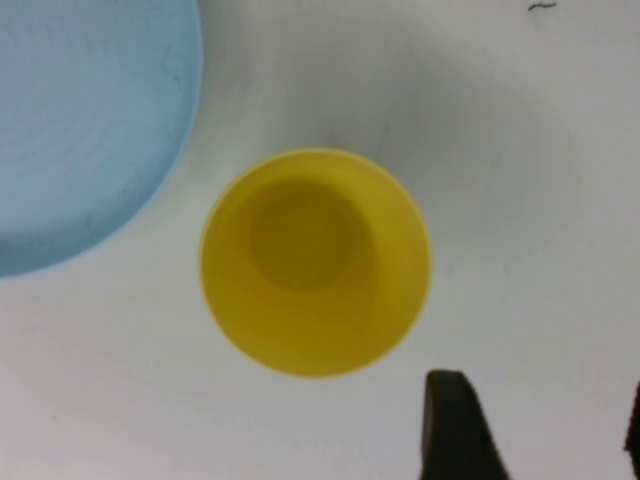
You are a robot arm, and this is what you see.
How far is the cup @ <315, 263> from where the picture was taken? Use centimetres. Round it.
30 cm.

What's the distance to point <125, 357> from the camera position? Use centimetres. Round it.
30 cm.

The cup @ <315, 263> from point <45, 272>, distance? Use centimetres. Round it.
13 cm.

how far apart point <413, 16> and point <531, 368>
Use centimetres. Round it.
19 cm.

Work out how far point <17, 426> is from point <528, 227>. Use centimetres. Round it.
28 cm.

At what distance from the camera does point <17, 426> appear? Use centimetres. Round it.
31 cm.

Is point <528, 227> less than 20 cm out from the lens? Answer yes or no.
No.

